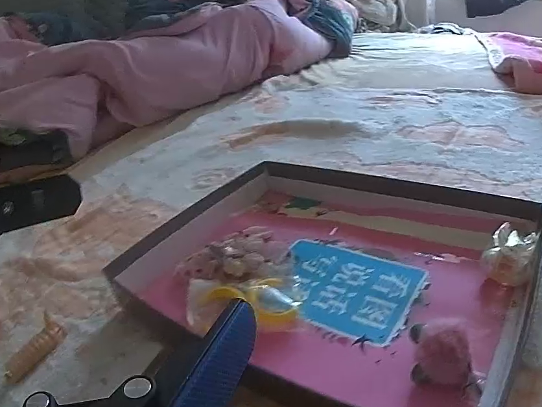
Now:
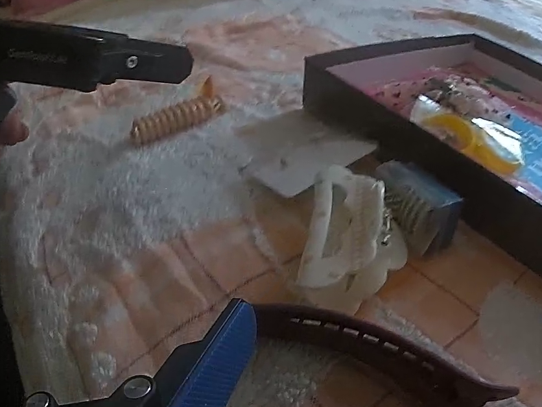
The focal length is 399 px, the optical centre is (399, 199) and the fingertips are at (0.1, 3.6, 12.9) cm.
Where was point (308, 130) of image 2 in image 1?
[124, 335]
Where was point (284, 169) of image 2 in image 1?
[104, 387]
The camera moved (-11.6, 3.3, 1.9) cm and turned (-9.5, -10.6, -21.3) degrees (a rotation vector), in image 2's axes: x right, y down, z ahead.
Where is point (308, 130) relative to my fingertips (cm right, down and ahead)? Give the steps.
Match in image 1: (124, 335)
Lens distortion: too large to triangulate
Depth by eye ≈ 26.5 cm
Right of the camera ≈ -6.2 cm
Down from the camera ≈ -4.7 cm
Offset = (right, down, depth) − fingertips = (-6.2, -4.7, 26.5) − (0.1, 3.6, 12.9) = (-6.3, -8.3, 13.6) cm
Between the fingers? no
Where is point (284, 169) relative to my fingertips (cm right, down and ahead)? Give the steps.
Match in image 1: (104, 387)
Lens distortion: too large to triangulate
Depth by eye ≈ 21.3 cm
Right of the camera ≈ -6.4 cm
Down from the camera ≈ -1.6 cm
Offset = (right, down, depth) − fingertips = (-6.4, -1.6, 21.3) − (0.1, 3.6, 12.9) = (-6.5, -5.2, 8.4) cm
Between the fingers? no
